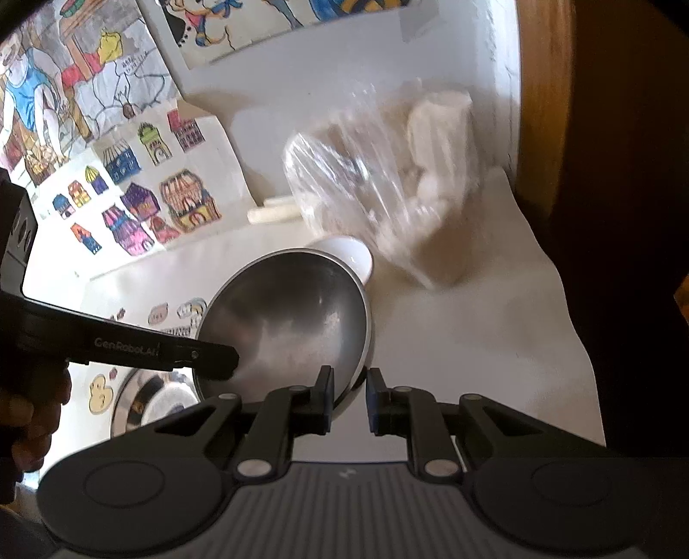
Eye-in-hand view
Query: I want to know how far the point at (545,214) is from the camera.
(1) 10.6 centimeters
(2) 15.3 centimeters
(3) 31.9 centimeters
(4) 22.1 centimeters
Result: (3)
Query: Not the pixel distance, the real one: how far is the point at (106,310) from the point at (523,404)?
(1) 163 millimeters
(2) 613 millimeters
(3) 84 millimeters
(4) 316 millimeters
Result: (2)
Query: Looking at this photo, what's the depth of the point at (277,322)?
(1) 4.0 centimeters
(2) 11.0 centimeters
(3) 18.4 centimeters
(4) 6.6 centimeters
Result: (3)
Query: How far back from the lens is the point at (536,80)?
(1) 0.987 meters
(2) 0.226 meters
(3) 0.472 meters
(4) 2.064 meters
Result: (2)
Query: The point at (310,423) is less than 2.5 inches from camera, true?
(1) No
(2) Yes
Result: (1)
